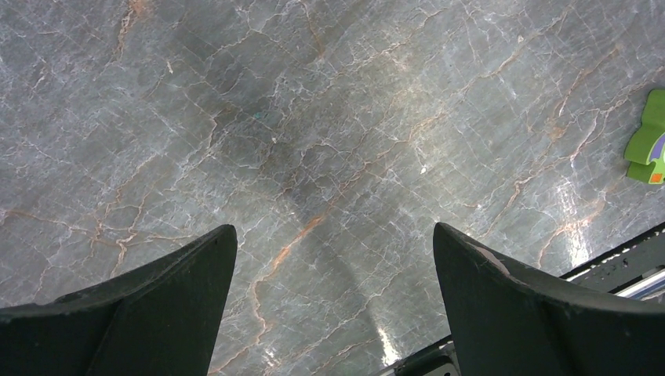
Prompt: What's the z-distance of the point at [497, 328] from the camera, in centimeters?
Response: About 8.7 cm.

Prompt: How far is the point at [267, 89] from me, looking through this camera, in centimeters?
Response: About 20.7 cm.

Prompt: Of the point at [491, 233] and the point at [171, 89], which has the smaller depth?
Response: The point at [171, 89].

Prompt: checking depth order, the point at [561, 271] or the point at [462, 173] nearer the camera?
Response: The point at [462, 173].

Prompt: The point at [550, 360] is how far from the camera, in centimeters?
Response: About 6.5 cm.

Prompt: Kindly provide the distance between the point at [171, 89] and the point at [561, 271]. I need it in centimeters.
Response: About 34.4 cm.

